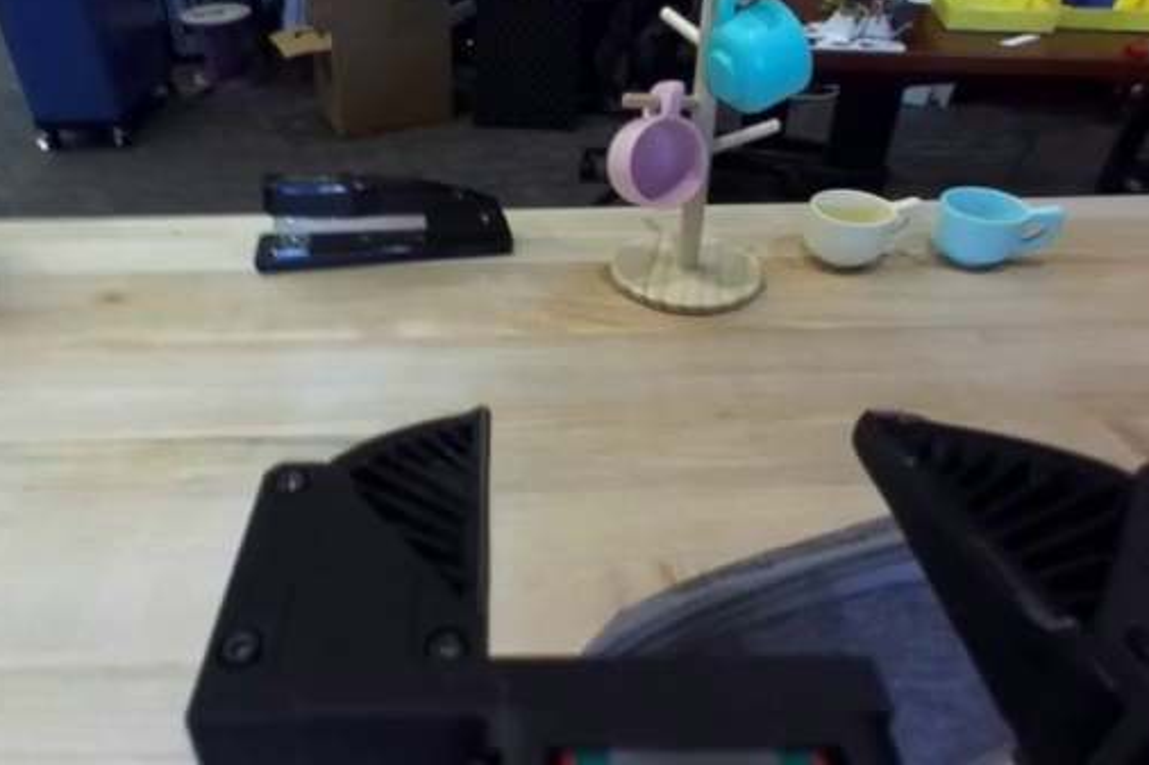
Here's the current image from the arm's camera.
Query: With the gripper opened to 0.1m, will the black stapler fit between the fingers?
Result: Yes.
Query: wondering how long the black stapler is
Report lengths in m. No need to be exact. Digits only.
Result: 0.16
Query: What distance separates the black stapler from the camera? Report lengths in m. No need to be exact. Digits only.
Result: 0.58
